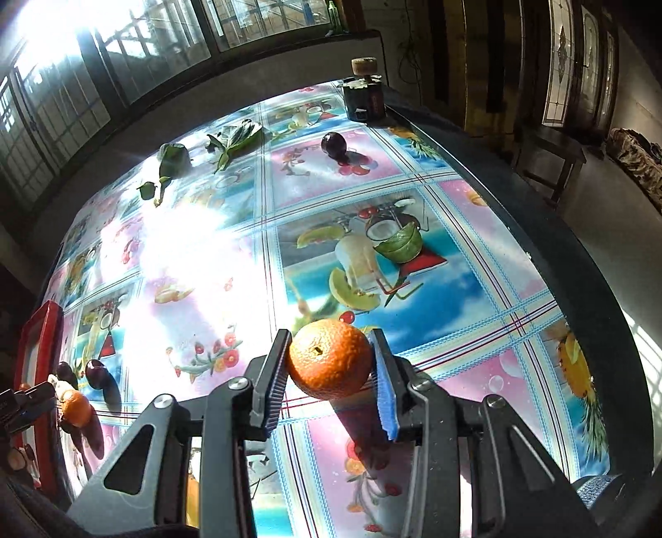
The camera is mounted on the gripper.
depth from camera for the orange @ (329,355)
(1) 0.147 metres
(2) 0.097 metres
2
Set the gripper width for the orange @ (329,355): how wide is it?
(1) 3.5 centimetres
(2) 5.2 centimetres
1
